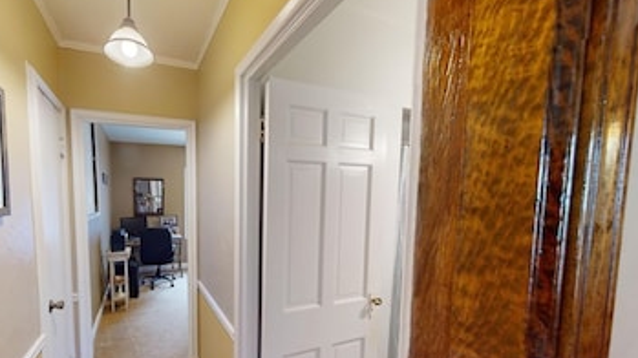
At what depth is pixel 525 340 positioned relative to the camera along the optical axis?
0.80 feet

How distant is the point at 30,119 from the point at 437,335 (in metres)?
1.69

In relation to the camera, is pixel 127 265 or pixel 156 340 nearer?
pixel 156 340

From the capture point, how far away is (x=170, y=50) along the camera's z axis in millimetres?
2086

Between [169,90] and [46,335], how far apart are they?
164cm

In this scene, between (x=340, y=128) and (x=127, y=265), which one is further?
(x=127, y=265)

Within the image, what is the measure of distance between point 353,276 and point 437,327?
150cm

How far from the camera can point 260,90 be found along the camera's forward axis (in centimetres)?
153

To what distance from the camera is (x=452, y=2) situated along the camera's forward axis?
0.29 metres

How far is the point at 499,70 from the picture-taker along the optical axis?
262 mm

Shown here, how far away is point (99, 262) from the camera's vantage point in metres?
3.17

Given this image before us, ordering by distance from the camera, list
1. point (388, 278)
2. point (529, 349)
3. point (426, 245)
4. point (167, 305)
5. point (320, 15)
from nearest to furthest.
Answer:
point (529, 349), point (426, 245), point (320, 15), point (388, 278), point (167, 305)

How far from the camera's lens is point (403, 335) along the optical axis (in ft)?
1.74

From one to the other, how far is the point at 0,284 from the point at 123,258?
286cm

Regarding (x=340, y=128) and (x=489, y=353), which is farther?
(x=340, y=128)

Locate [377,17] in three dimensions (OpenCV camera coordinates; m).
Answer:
(0.20, -0.73, 1.85)

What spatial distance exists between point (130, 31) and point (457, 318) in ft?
5.02

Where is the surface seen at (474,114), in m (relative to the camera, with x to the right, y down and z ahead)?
(0.09, -0.04, 0.28)

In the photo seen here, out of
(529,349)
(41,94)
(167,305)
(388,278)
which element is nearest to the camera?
(529,349)

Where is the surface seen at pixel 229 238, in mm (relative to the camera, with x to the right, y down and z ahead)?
(-471, 302, 1657)

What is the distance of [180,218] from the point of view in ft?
17.7

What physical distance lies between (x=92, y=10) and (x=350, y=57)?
1.30 m

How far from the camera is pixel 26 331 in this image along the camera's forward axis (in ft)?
3.52
